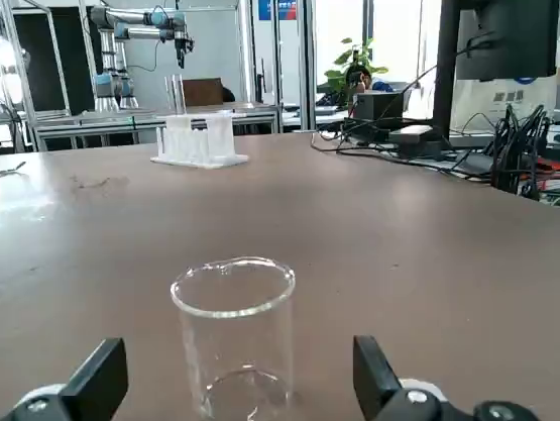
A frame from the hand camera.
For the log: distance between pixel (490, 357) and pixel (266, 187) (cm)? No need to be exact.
42
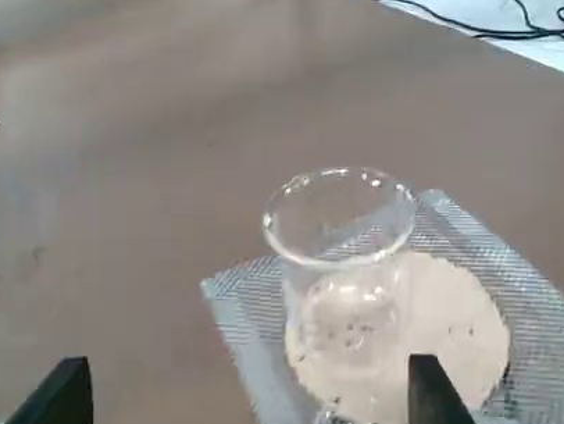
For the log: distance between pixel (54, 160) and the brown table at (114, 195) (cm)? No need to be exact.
13
